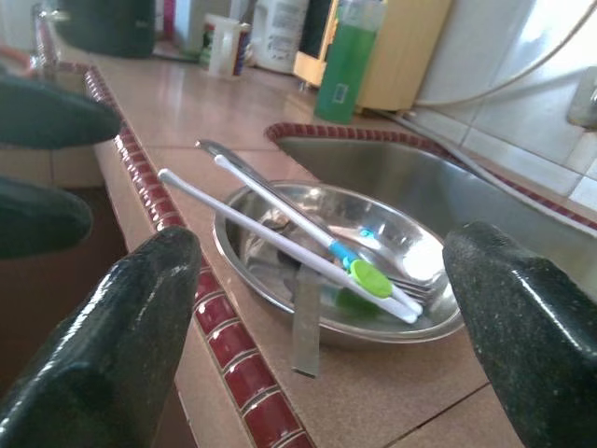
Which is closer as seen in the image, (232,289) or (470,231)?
(470,231)

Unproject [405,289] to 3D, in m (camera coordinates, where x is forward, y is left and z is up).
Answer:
(0.226, -0.063, -0.043)

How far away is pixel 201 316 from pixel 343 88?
45.7 cm

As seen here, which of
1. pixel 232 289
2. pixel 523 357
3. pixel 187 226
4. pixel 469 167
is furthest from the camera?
pixel 469 167

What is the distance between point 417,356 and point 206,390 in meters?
0.104

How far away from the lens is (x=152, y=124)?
1.258ft

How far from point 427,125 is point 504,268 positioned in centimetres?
70.8

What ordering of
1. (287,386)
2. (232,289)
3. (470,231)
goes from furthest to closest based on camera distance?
1. (232,289)
2. (287,386)
3. (470,231)

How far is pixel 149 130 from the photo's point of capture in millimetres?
367

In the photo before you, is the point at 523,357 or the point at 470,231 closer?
the point at 523,357

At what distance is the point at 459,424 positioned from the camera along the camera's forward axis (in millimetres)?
159

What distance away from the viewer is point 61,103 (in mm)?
162

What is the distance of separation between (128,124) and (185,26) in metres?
0.531

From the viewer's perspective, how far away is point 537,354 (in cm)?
6.5

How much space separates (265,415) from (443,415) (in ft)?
0.253

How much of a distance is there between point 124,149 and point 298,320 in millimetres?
249

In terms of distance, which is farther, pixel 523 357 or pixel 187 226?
pixel 187 226

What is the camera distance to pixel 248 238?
22.5 cm

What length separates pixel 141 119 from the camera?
39.0cm

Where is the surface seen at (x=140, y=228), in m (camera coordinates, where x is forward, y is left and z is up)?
(0.266, 0.113, -0.006)

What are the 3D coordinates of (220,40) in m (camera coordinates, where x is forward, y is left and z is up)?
(0.621, 0.131, 0.296)

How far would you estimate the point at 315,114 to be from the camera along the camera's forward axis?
0.589m

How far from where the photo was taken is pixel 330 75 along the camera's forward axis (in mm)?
554
